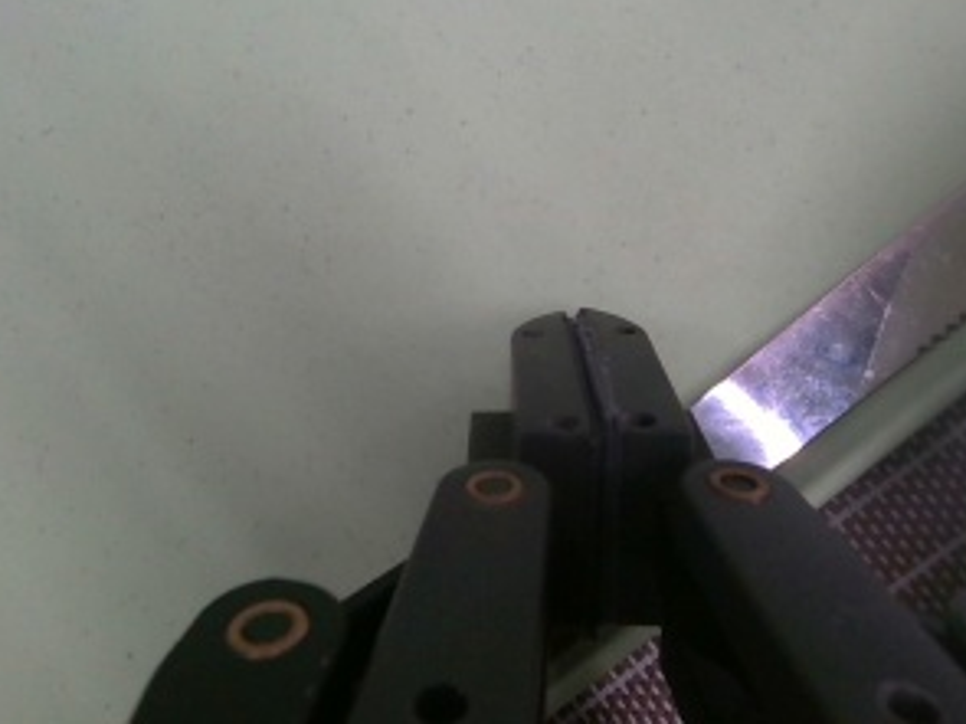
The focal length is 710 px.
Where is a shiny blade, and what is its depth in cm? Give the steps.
Position in the image: (947, 266)
Edge pixels: (887, 246), (950, 329)
Span in the image = sqrt((950 - 887)^2 + (329 - 246)^2) = 104 px
True span ≈ 1.6 cm
Distance from the camera = focal length * true span / span in the image = 710 * 1.6 / 104 = 10.9 cm
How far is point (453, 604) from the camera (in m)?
0.055
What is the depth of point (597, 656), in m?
0.088
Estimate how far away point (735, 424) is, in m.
0.109
